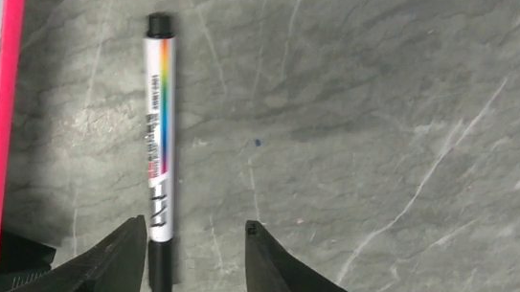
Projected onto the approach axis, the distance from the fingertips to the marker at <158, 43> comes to 5 centimetres.
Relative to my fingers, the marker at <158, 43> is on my left.
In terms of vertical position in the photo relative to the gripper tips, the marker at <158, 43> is further up.
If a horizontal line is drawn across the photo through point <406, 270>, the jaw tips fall above it.
